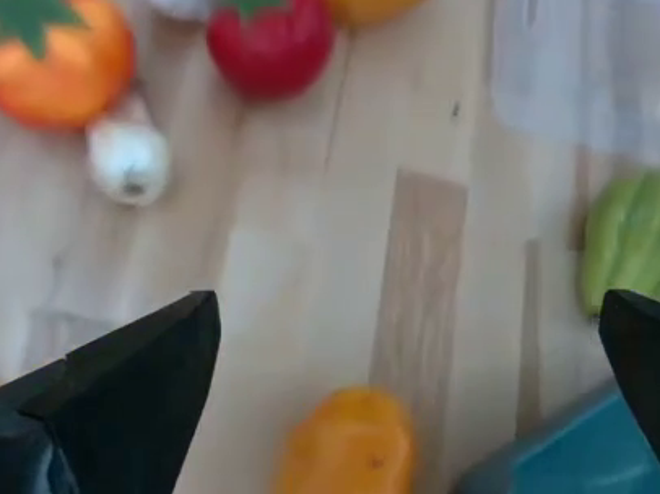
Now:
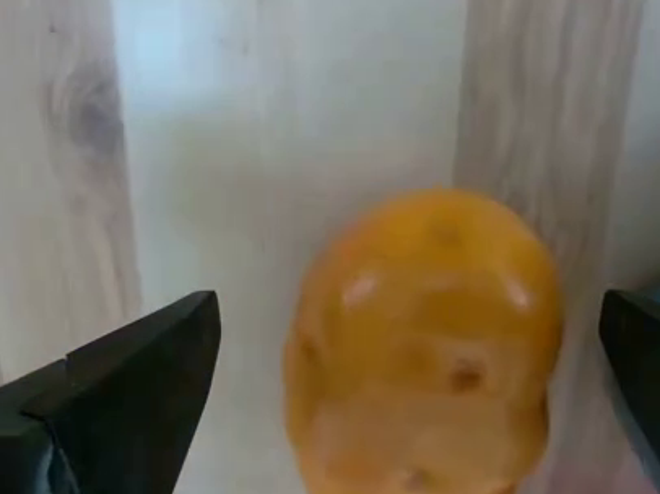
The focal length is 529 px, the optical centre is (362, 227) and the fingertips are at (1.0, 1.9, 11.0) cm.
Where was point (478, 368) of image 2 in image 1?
[382, 457]
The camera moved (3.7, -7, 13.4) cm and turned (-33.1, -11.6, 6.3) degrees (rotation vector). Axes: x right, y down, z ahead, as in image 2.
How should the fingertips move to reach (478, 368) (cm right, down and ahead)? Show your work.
Match in image 1: (382, 457)
Lens distortion: small
Without the rotation = (382, 457) rotated by (33.1, 11.6, -6.3) degrees = (497, 130)
Shift in y = 130 - 368 = -238 px
Pixels from centre = 130 - 227 = -97 px
Depth = (focal length × move down - pixels from centre × move ahead) / shift = (529 × (-7) - (-97) × 13.4) / (-238) = (-3703 - (-1299.8)) / (-238) = -2403.2 / (-238) = 10.1 cm
Right of the camera = (x - centre x) × depth / focal length = (478 - 362) × 10.1 / 529 = 2.2 cm
Down from the camera = (y - centre y) × depth / focal length = (368 - 227) × 10.1 / 529 = 2.7 cm
Offset = (right, down, depth) - fingertips = (2.2, 2.7, 10.1) - (1.0, 1.9, 11.0) = (1.2, 0.8, -0.9) cm
Between the fingers? yes
